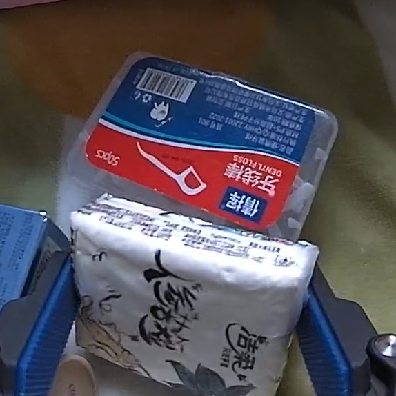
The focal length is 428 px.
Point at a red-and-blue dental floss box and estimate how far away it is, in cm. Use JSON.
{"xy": [214, 140], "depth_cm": 12.1}
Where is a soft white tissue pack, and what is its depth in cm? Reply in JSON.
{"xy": [214, 348], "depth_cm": 9.5}
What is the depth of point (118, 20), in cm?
16.7
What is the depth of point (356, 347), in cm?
7.4
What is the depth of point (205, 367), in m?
0.097
